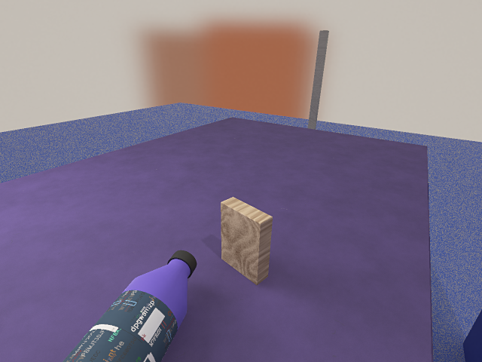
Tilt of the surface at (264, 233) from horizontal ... 90°
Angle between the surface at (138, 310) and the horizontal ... 15°
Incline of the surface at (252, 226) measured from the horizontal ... 90°
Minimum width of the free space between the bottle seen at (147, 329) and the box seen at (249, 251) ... 48 millimetres
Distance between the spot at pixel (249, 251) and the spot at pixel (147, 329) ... 134 millimetres
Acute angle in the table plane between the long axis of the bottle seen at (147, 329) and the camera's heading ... 15°
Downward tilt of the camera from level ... 25°
